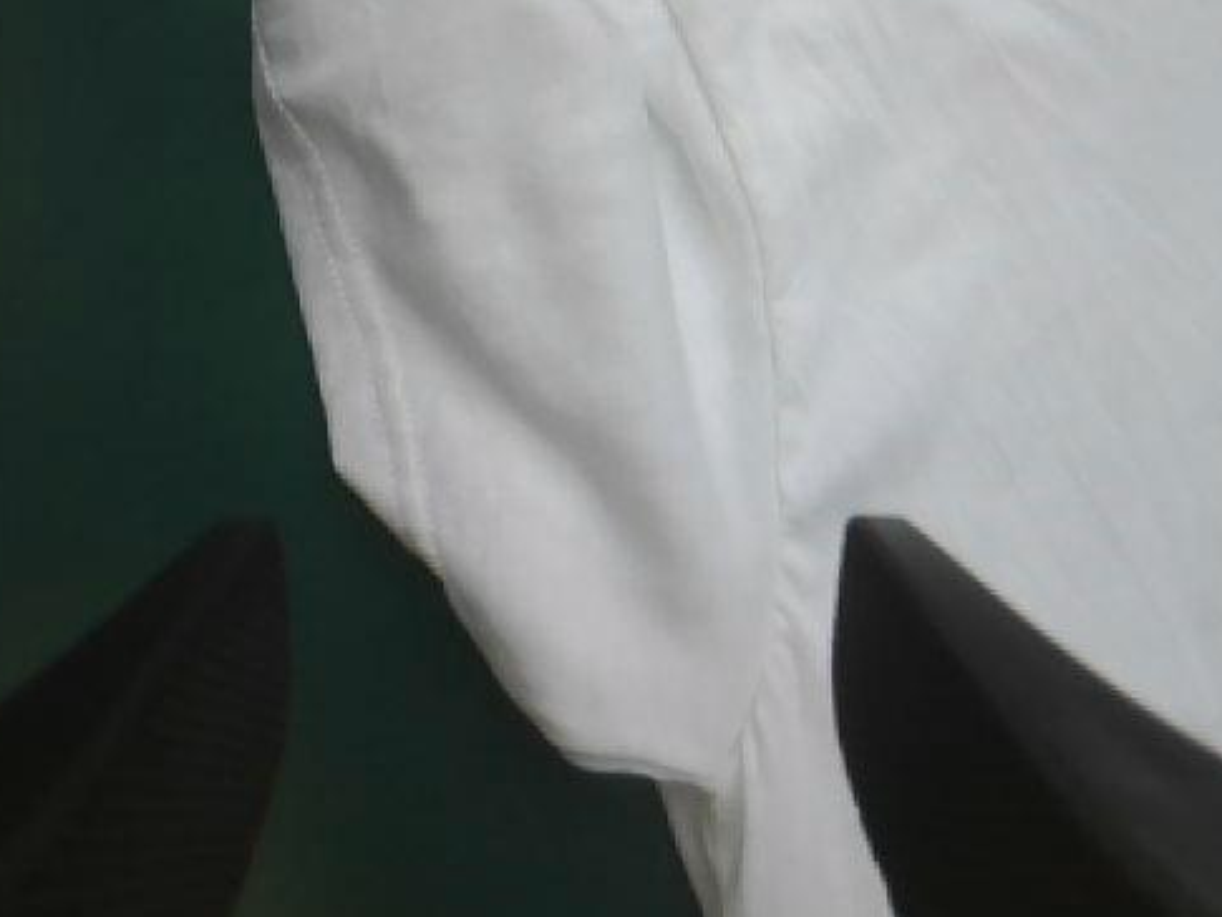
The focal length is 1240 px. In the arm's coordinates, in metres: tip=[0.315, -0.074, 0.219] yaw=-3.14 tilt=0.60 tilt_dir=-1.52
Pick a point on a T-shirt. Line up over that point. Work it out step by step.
T-shirt: at (794, 132)
Spot straight below the gripper: (591, 591)
Gap right in the image ≈ 0.045 m
Gap up in the image ≈ 0.091 m
Image right, in the arm's axes = (cos(yaw), sin(yaw)) = (cos(-3.14), sin(-3.14)) = (-1.000, -0.002)
Image up, in the arm's axes = (-sin(yaw), cos(yaw)) = (0.002, -1.000)
Move = gap right * image right + gap up * image up = 0.045 * (-1.000, -0.002) + 0.091 * (0.002, -1.000) = (-0.045, -0.091) m
Goal = tip + move = (0.315, -0.074) + (-0.045, -0.091) = (0.270, -0.165) m
Length of the move = sqrt((-0.045)^2 + (-0.091)^2) = 0.102 m
Lined up to begin with (within 0.02 m)? 0.102 >= 0.02, so no
